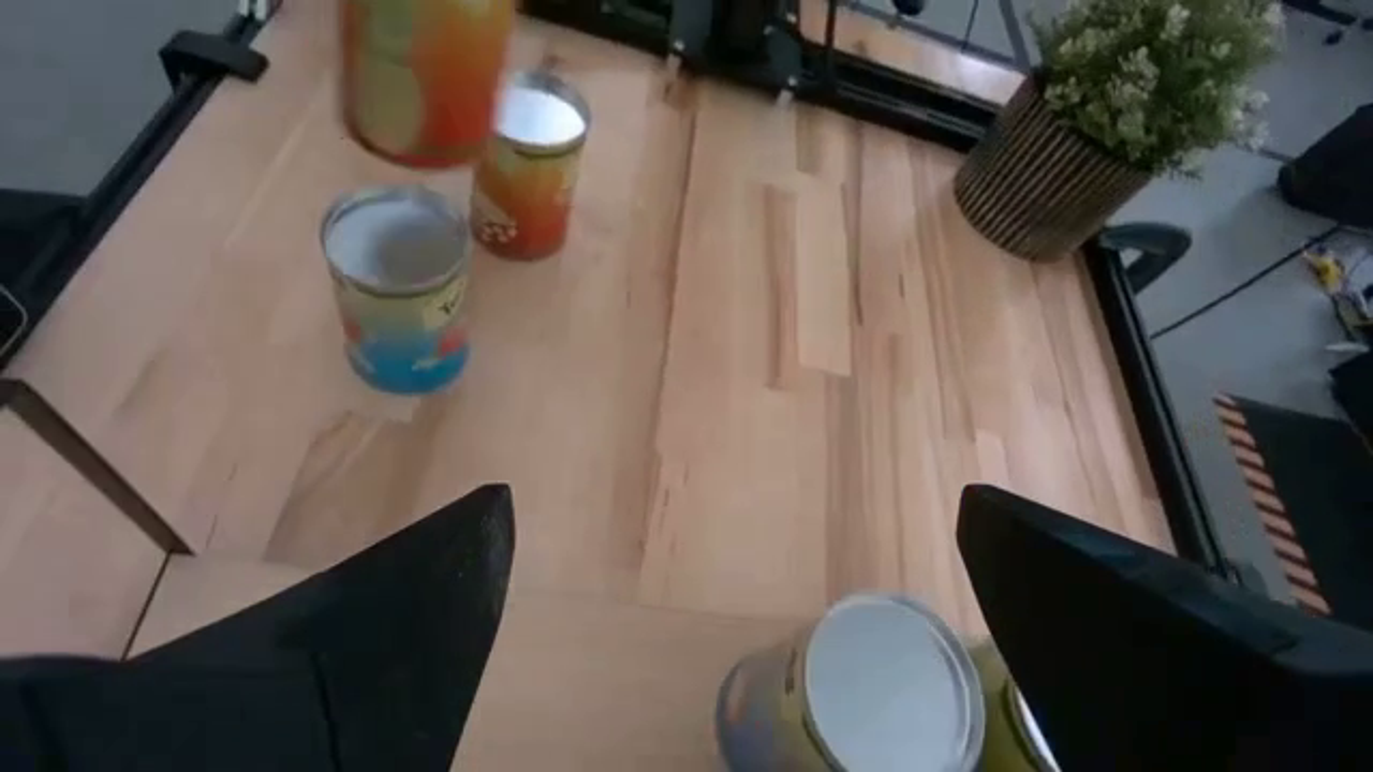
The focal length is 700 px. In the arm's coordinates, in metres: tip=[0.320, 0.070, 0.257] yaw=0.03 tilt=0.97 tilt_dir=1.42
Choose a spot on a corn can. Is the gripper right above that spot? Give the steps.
Corn can: at (421, 43)
Where the gripper would land: (561, 725)
Error right in the image: about -0.095 m
Error up in the image: about 0.210 m
Image right, in the arm's axes = (cos(yaw), sin(yaw)) = (cos(0.03), sin(0.03)) = (1.000, 0.030)
Image up, in the arm's axes = (-sin(yaw), cos(yaw)) = (-0.030, 1.000)
Move = error right * image right + error up * image up = -0.095 * (1.000, 0.030) + 0.210 * (-0.030, 1.000) = (-0.101, 0.207) m
New position = tip + move = (0.320, 0.070) + (-0.101, 0.207) = (0.219, 0.277) m
Distance to move = sqrt((-0.101)^2 + 0.207^2) = 0.230 m
Lined up (within 0.02 m)? 0.230 >= 0.02, so no
